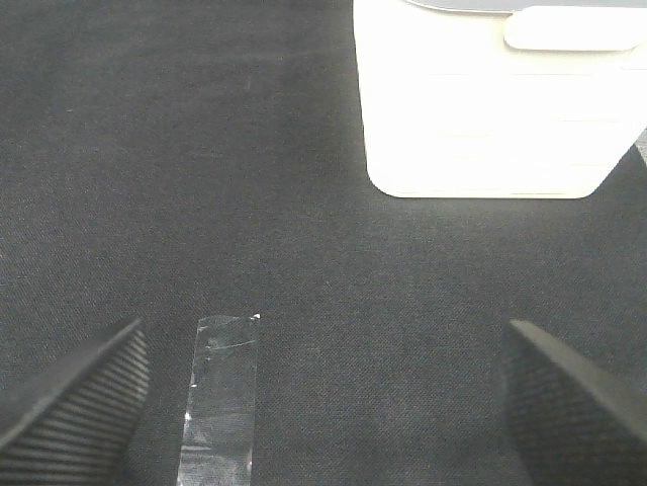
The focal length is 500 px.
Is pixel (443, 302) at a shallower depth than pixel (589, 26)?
No.
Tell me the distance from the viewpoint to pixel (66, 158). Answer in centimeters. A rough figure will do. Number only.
48
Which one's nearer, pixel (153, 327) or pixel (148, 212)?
pixel (153, 327)
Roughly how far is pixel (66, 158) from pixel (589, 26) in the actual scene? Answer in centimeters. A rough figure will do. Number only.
44
